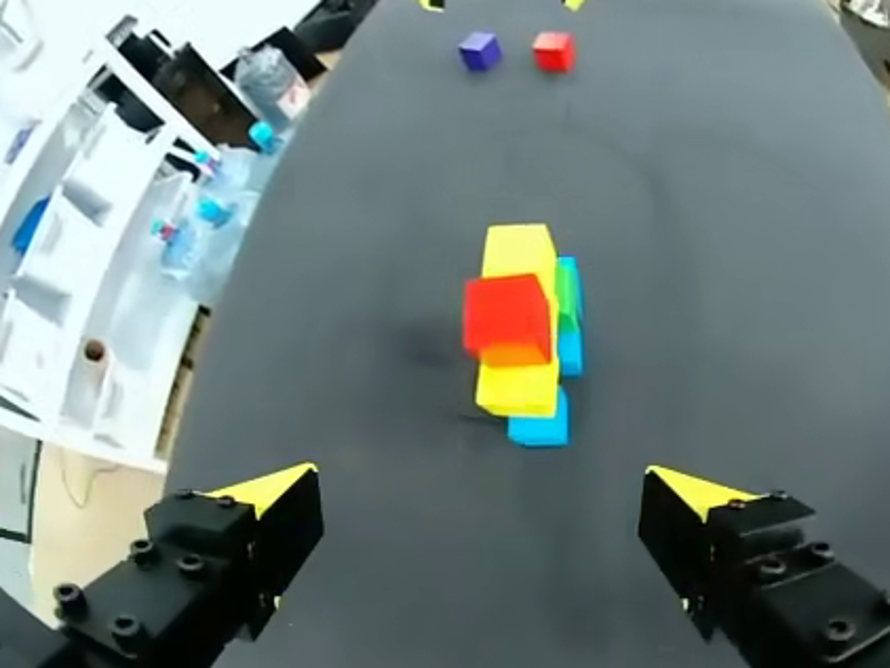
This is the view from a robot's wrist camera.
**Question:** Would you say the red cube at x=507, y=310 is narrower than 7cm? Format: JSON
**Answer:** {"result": true}

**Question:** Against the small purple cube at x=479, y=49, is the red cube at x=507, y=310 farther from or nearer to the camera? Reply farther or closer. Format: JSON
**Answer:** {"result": "closer"}

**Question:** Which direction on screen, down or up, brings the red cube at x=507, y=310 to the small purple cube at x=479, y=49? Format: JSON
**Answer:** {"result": "up"}

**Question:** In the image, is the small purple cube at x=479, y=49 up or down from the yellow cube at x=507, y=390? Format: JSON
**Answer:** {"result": "up"}

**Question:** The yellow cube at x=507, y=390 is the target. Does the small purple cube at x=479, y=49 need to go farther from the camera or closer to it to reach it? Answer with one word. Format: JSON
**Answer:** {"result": "closer"}

